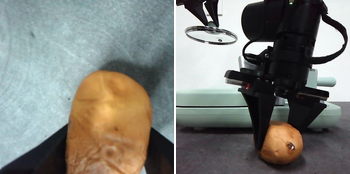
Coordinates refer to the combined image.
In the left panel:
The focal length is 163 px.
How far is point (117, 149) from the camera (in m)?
0.079
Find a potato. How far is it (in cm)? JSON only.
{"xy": [109, 108], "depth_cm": 8.3}
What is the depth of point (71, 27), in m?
0.117
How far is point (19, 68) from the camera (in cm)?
13.3
